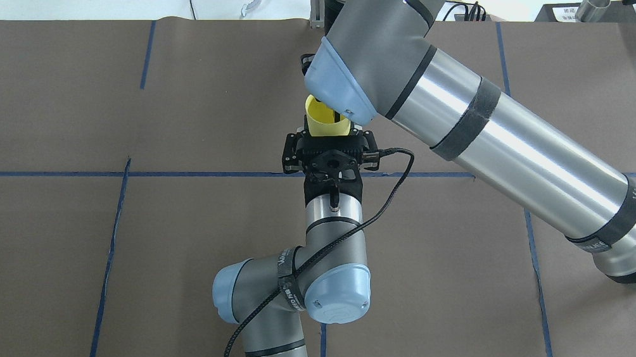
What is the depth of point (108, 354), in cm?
76.7
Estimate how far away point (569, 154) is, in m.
0.390
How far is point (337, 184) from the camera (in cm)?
55.3
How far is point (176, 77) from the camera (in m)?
0.976
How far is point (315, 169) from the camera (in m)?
0.534
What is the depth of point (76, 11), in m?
1.183
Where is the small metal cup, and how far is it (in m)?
(589, 11), 1.077 m
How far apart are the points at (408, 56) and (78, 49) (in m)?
0.936
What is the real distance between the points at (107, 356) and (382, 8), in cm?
71.5
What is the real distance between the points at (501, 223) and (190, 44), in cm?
78.7
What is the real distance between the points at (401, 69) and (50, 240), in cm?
77.5
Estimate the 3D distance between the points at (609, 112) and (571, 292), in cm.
42.6
